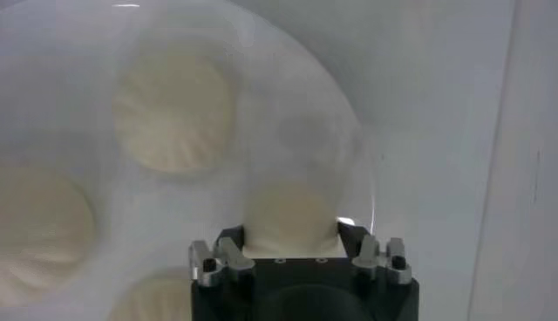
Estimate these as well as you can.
Q: Camera distance of the plate located at <288, 132>?
A. 9cm
B. 23cm
C. 5cm
D. 14cm
A: B.
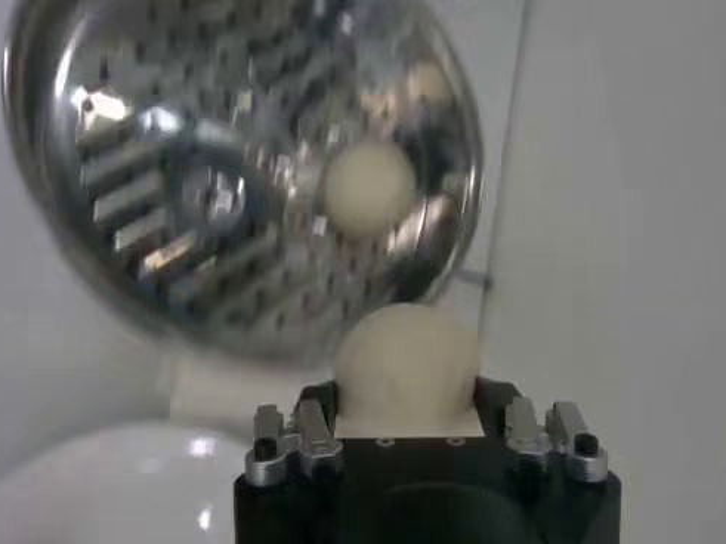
Q: Camera distance of the surface at <80, 184>?
A. 3cm
B. 31cm
C. 14cm
D. 7cm
A: B.
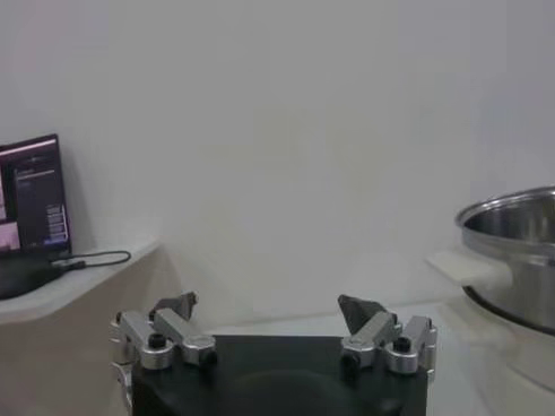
Q: Camera distance of the surface at <165, 42>?
A. 46cm
B. 73cm
C. 29cm
D. 18cm
A: B.
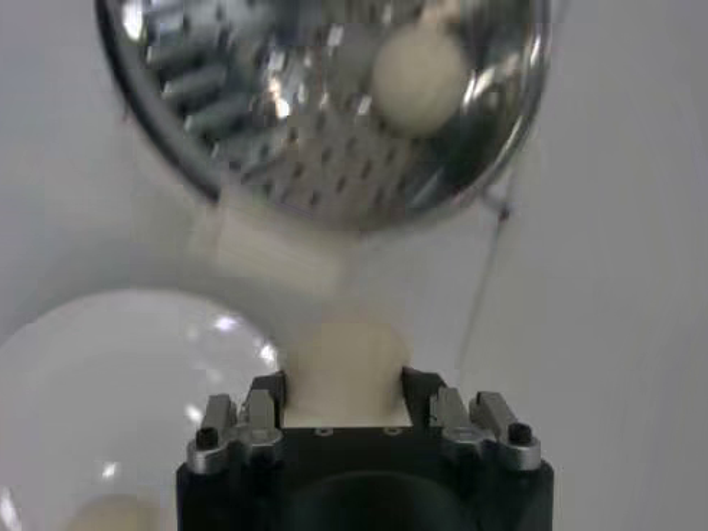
Q: Camera distance of the surface at <462, 127>?
A. 18cm
B. 37cm
A: B.
